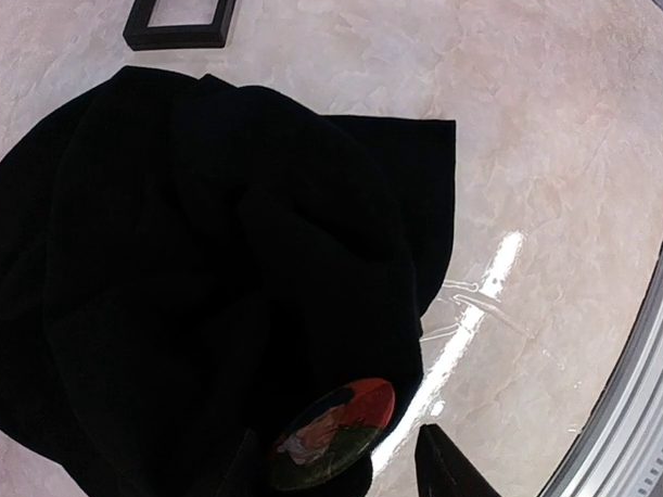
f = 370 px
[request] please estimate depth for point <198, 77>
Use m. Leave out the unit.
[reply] 0.217
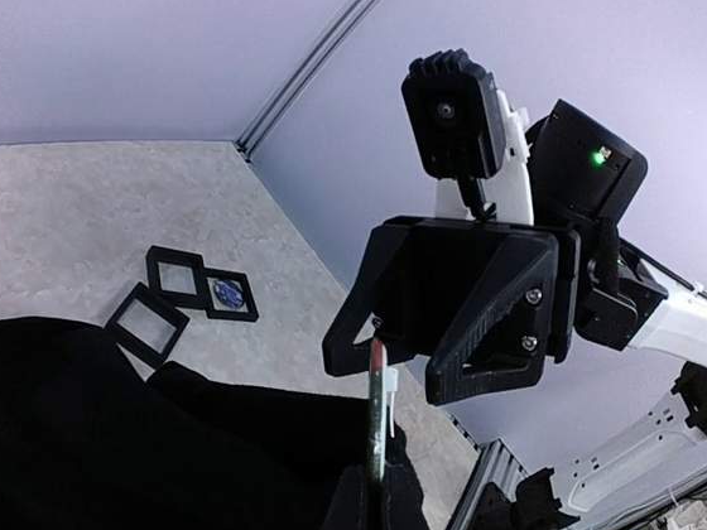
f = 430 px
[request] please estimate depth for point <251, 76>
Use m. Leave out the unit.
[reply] 0.683
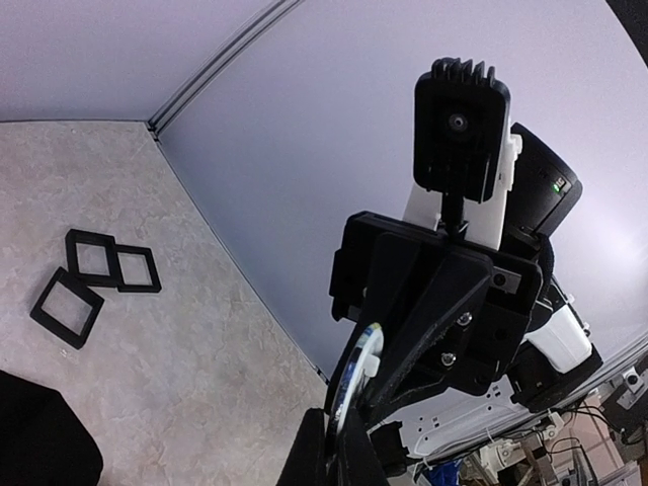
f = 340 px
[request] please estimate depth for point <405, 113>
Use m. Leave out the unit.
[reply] 0.600
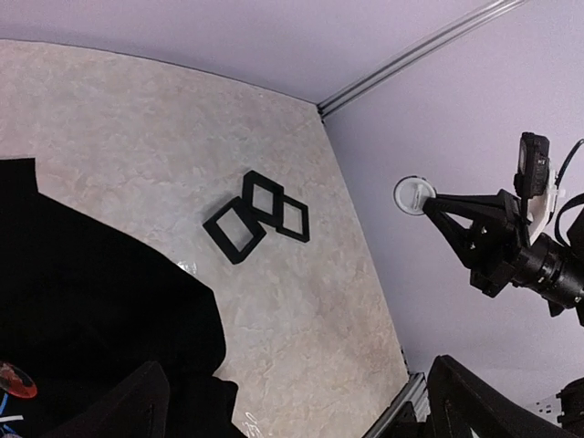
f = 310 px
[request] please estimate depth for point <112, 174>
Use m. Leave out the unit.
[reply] 0.336
